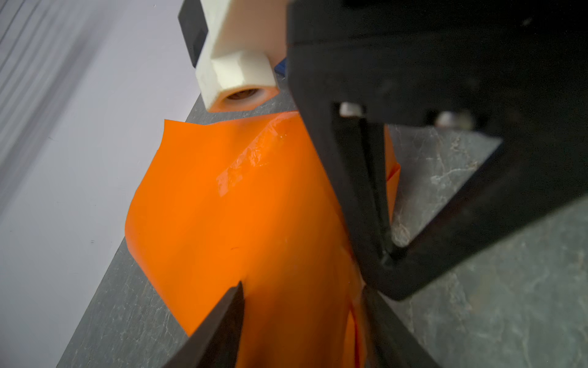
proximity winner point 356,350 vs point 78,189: point 356,350
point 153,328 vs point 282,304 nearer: point 282,304
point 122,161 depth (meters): 0.43
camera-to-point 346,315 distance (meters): 0.08
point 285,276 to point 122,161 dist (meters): 0.50
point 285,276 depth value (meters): 0.09
